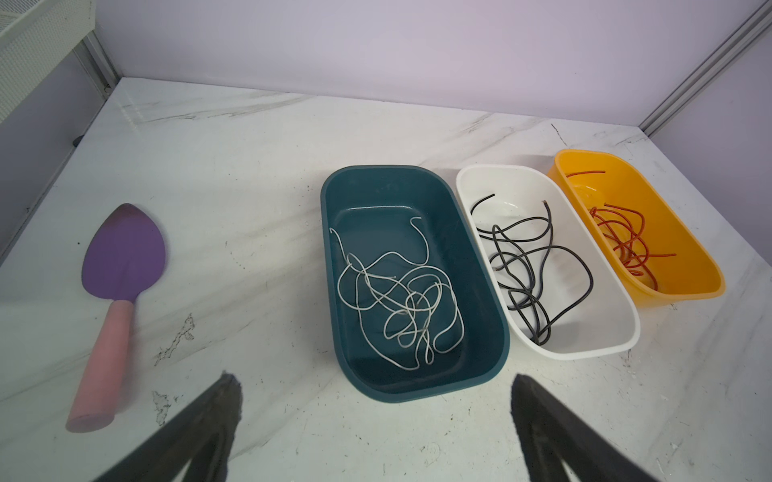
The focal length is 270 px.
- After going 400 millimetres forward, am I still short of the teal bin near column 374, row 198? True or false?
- False
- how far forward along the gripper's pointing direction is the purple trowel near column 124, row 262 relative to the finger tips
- 183 millimetres
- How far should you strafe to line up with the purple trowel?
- Left by 261 millimetres
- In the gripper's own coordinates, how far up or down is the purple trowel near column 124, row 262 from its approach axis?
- Down by 60 millimetres
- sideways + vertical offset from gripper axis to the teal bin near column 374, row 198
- Left by 3 millimetres, down by 34 millimetres
